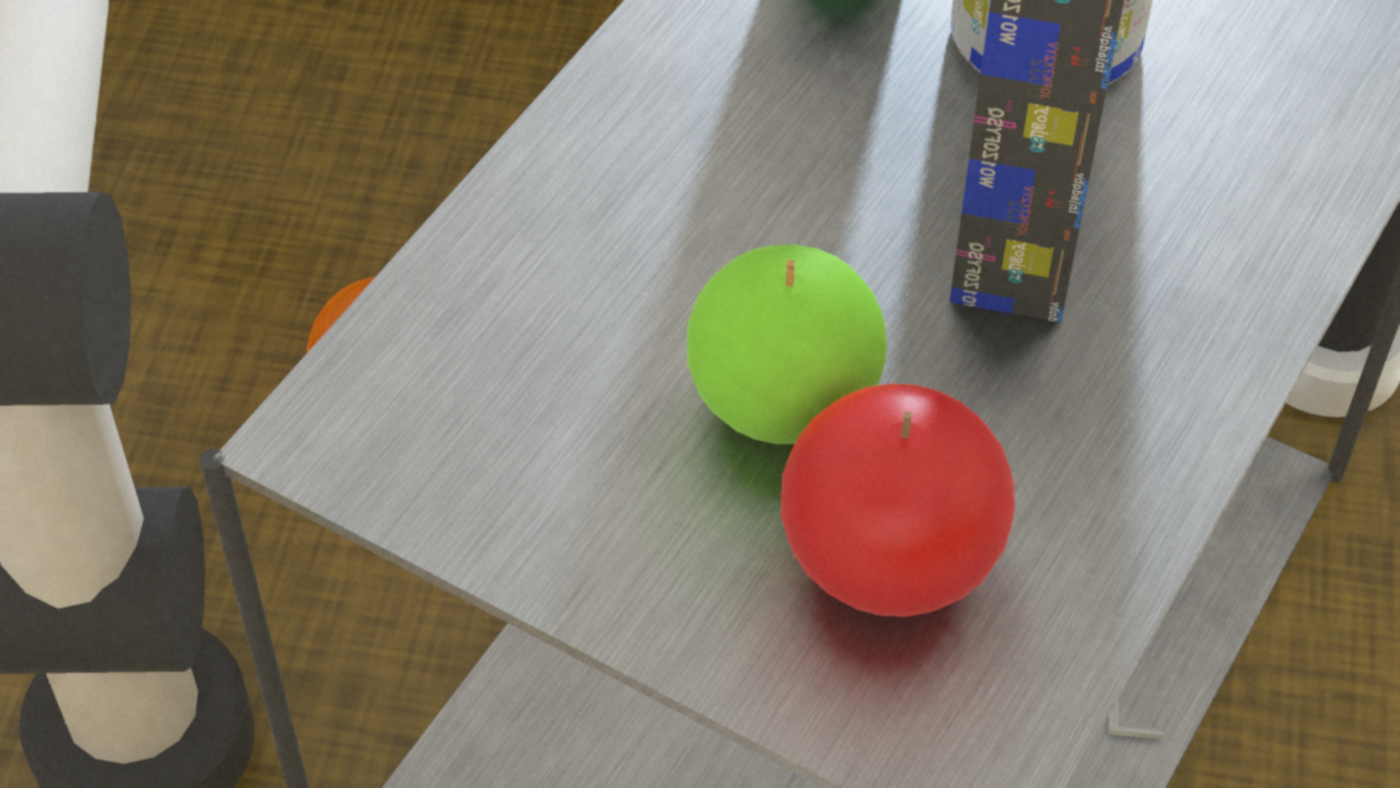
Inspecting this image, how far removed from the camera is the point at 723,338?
0.76 metres

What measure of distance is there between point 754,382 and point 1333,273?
0.23 meters

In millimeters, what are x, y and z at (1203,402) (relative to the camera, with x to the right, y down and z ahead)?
(170, 3, 810)

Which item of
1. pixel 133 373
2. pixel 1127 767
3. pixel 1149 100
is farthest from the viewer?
pixel 133 373

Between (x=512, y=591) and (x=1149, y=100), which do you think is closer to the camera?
(x=512, y=591)

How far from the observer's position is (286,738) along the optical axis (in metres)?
0.93

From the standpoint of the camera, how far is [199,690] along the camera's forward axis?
1.05 m

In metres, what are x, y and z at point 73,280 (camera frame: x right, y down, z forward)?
(-0.208, -0.038, 0.795)

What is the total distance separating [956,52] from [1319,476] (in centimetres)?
36.0

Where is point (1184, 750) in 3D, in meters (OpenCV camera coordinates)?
(0.215, 0.158, 1.065)

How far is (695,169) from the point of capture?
87.5 cm

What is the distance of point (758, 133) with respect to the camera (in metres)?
0.89

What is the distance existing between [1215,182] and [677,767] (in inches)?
14.31

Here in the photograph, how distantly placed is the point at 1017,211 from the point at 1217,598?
1.256ft

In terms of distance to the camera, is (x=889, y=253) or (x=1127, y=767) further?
(x=1127, y=767)

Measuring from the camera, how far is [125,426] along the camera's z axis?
118.0 cm

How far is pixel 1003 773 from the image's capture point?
0.72 m

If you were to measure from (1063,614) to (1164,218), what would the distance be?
176 mm

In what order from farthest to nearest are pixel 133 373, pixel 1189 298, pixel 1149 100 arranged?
pixel 133 373 → pixel 1149 100 → pixel 1189 298

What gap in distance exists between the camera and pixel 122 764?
3.363 feet

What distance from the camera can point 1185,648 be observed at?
3.602 feet

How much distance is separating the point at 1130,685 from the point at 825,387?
0.39 m
